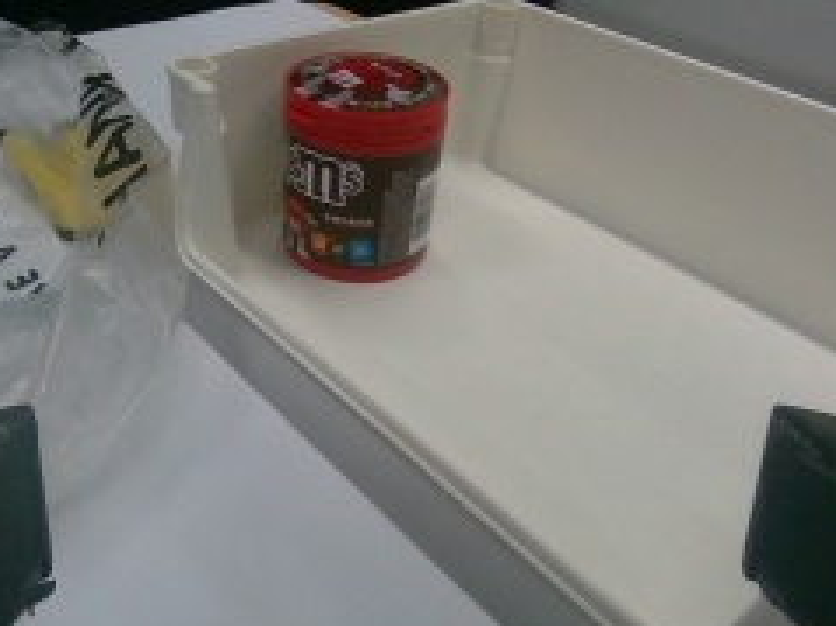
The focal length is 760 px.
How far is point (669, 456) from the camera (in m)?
0.253
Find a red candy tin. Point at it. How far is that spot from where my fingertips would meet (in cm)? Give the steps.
Where the fingertips would meet: pixel (390, 449), depth: about 11.2 cm
Red candy tin: pixel (365, 99), depth: about 27.5 cm
Forward = object depth - fingertip depth = 27.5 - 11.2 = 16.3 cm
Right of the fingertips: about 0.4 cm
Down from the fingertips: about -11.5 cm
Distance = sqrt(forward^2 + right^2 + down^2) = sqrt(16.3^2 + 0.4^2 + (-11.5)^2) = 20.0 cm
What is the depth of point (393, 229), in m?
0.302
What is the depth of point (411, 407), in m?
0.265
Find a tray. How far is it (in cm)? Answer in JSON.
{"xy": [715, 257], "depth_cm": 32.7}
